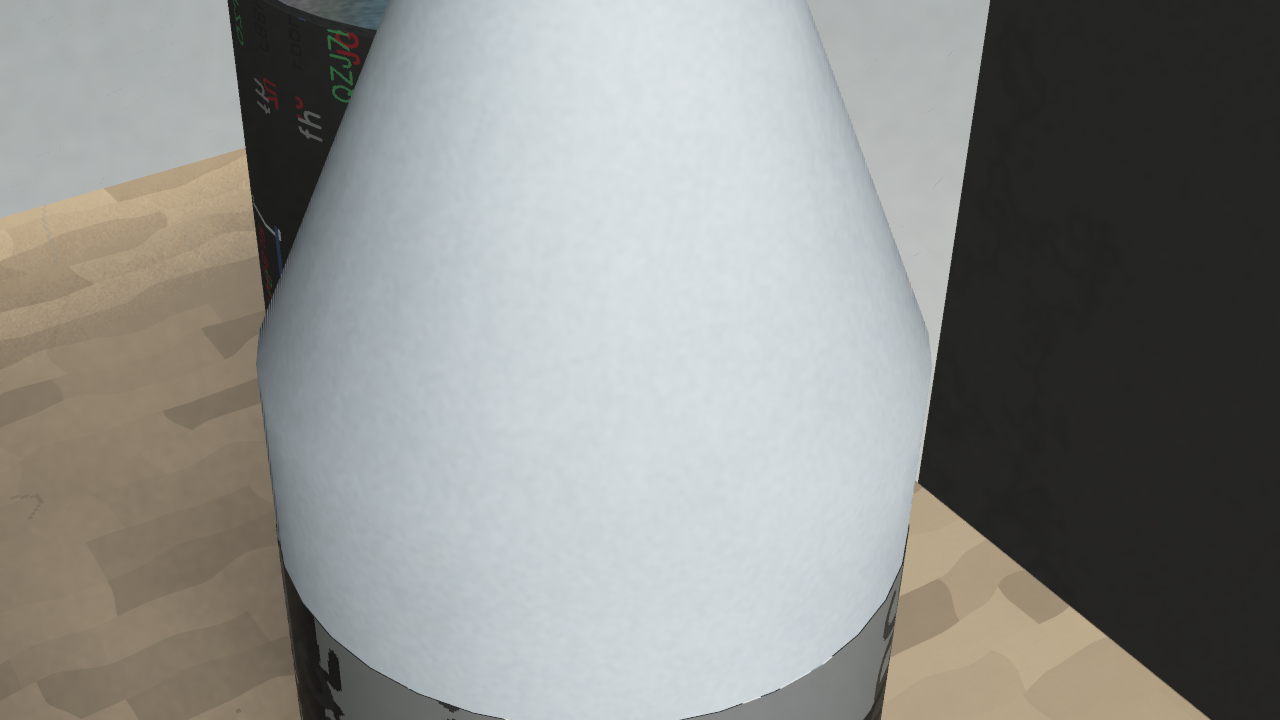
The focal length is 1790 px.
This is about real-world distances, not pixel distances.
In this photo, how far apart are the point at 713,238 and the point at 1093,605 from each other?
523 millimetres

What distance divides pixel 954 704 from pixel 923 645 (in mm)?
13

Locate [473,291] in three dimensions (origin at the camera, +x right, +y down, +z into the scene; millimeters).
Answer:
(-11, -5, 123)

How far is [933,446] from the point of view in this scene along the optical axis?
661 mm

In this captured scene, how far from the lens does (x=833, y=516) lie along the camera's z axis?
5.23 inches

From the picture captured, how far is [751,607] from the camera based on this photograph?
13.3cm

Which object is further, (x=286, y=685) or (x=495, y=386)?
(x=286, y=685)

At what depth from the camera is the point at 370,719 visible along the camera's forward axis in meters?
0.145

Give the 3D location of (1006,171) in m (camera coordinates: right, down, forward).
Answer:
(0.119, -0.061, 0.580)

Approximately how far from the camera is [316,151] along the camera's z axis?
0.216 metres

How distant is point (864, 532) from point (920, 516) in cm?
18.2

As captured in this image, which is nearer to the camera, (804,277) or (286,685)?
(804,277)

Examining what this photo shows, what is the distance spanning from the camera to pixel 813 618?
0.138 metres

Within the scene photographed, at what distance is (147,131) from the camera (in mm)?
1882

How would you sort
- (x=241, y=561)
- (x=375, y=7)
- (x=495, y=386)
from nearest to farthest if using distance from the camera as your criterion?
(x=495, y=386)
(x=375, y=7)
(x=241, y=561)

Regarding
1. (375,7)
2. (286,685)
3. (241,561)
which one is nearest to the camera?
(375,7)

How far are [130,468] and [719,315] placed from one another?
22.2 cm

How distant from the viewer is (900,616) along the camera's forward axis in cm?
29.6

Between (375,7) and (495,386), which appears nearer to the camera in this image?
(495,386)

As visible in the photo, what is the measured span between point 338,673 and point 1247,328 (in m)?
0.423

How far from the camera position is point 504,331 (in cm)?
12.3

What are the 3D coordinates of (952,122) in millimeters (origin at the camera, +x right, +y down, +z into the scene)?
(338, -257, 1938)
